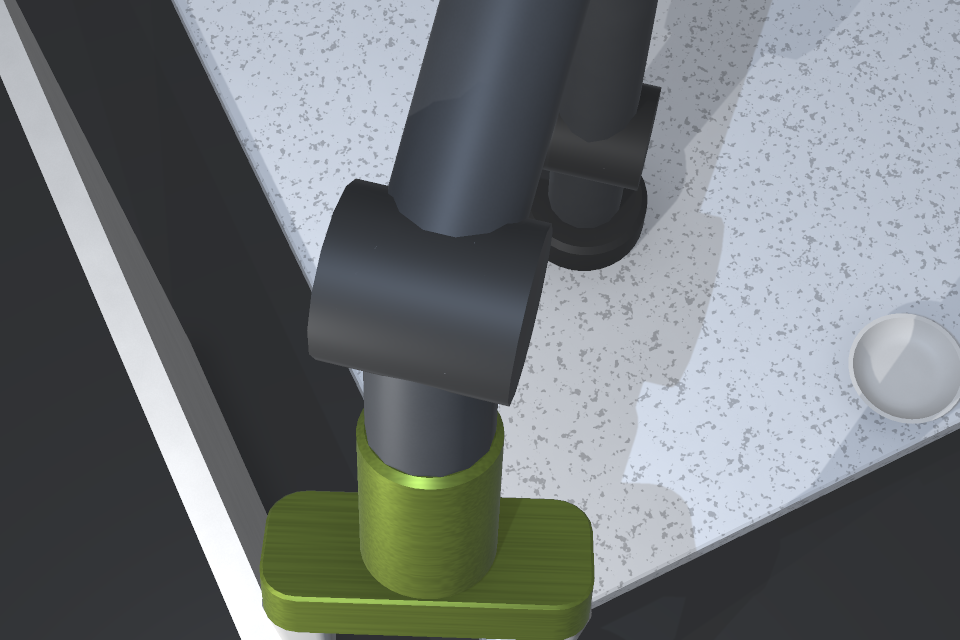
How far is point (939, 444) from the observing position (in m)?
1.891

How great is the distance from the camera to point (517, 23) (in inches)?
20.14

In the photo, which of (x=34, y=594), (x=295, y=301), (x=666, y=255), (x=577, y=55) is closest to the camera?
(x=577, y=55)

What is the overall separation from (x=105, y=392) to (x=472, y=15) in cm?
149.1

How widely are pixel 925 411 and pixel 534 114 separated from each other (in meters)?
0.589

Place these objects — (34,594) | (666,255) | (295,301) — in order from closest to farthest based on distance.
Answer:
(666,255) < (34,594) < (295,301)

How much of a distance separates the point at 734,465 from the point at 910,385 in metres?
0.130

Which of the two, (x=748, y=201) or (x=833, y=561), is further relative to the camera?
(x=833, y=561)

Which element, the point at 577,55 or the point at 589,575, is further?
the point at 577,55

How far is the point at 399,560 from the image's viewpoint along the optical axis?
1.999 feet

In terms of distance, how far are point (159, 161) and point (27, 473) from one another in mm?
436

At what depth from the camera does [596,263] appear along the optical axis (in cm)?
106.0

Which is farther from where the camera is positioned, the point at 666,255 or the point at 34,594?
the point at 34,594

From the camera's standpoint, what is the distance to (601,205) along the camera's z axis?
101.9 cm

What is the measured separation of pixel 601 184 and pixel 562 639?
0.409m

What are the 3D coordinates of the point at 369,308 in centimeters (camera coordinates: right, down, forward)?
(-3.6, -0.4, 51.4)

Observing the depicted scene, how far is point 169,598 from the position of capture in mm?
1830

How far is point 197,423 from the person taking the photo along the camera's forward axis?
40.32 inches

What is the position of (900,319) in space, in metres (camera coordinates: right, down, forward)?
(0.279, 0.000, 1.045)

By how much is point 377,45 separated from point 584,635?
2.942 ft

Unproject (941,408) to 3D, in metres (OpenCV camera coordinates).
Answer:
(0.300, 0.057, 1.023)

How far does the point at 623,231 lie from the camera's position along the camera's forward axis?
1047 millimetres

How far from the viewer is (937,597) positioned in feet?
5.986
